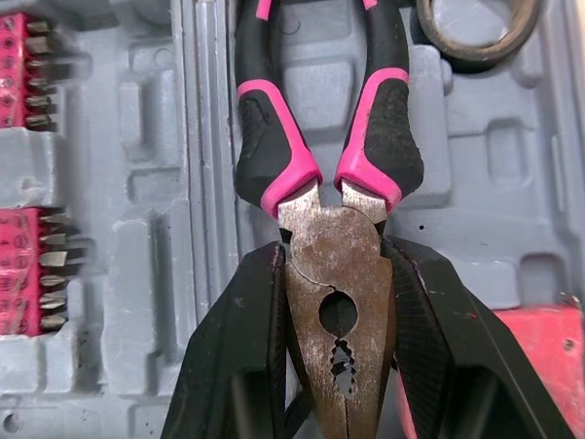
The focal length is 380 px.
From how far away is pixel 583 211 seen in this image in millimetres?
114

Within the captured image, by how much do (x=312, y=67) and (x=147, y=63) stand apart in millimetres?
65

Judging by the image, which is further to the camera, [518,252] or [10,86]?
[10,86]

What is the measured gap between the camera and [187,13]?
0.136 metres

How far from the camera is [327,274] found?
0.278 ft

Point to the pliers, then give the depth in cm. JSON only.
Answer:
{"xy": [269, 132], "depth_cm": 10.2}

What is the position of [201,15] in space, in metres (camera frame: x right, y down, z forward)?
(-0.033, -0.074, 0.137)

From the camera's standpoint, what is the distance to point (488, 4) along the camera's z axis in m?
0.130

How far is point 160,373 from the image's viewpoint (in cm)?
13.4

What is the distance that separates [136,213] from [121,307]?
34mm

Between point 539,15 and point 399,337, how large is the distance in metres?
0.121

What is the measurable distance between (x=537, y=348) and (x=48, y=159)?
181 mm

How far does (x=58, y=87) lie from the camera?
157 mm

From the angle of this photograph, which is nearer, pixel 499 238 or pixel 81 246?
pixel 499 238

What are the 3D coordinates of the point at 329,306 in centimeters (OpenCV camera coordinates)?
(0.8, 1.9, 8.5)

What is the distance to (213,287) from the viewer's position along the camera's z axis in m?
0.129

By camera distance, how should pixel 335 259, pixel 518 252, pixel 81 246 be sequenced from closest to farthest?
pixel 335 259
pixel 518 252
pixel 81 246

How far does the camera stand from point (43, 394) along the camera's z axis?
139 millimetres
